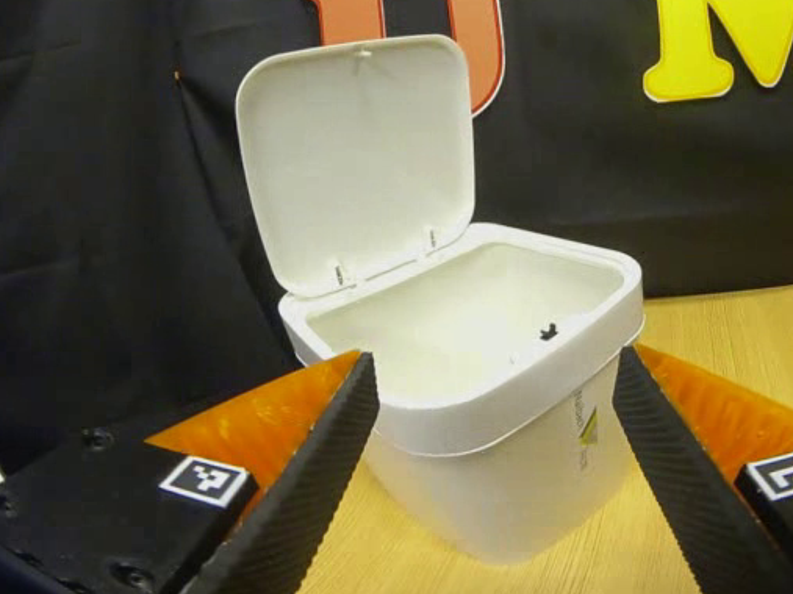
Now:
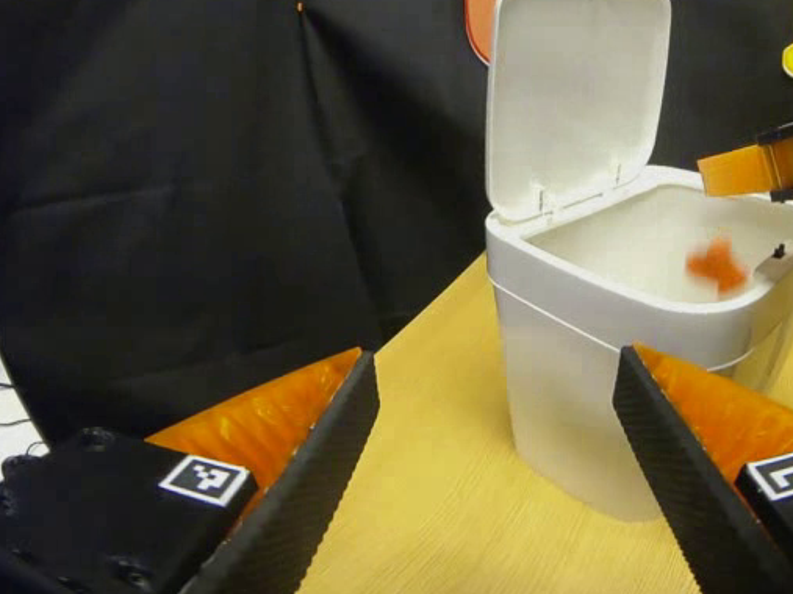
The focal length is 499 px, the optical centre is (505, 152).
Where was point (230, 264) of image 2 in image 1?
[146, 326]
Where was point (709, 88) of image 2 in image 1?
[567, 123]
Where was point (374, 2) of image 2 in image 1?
[240, 63]
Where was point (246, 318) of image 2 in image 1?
[170, 375]
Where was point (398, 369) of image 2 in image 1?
hidden
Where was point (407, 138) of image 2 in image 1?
hidden
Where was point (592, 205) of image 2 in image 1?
[402, 273]
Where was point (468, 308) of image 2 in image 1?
hidden
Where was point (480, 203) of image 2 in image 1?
hidden
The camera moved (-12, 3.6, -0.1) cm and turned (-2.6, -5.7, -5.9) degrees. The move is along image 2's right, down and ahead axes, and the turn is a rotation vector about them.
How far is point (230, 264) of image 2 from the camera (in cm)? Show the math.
In image 1: (146, 326)
Lens distortion: too large to triangulate
Depth: about 69.6 cm
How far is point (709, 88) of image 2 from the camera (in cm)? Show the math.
In image 1: (567, 123)
Lens distortion: too large to triangulate
Depth: about 61.5 cm
